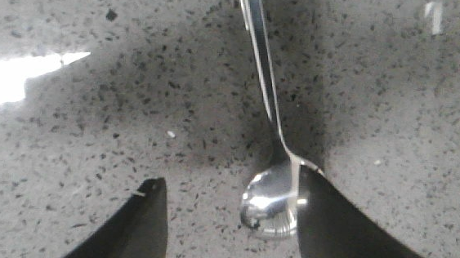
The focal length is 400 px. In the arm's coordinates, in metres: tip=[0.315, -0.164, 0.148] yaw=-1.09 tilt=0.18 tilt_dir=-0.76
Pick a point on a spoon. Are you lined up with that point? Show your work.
Spoon: pixel (271, 202)
Spot straight below the gripper: (219, 152)
Error right in the image ≈ 0.019 m
Error up in the image ≈ -0.020 m
Image right, in the arm's axes = (cos(yaw), sin(yaw)) = (cos(-1.09), sin(-1.09)) = (0.462, -0.887)
Image up, in the arm's axes = (-sin(yaw), cos(yaw)) = (0.887, 0.462)
Move = error right · image right + error up · image up = 0.019 · (0.462, -0.887) + (-0.020) · (0.887, 0.462) = (-0.009, -0.026) m
New position = tip + move = (0.315, -0.164) + (-0.009, -0.026) = (0.306, -0.190) m
Distance to move = √((-0.009)² + (-0.026)²) = 0.028 m
Lined up (within 0.02 m)? 0.028 ≥ 0.02, so no
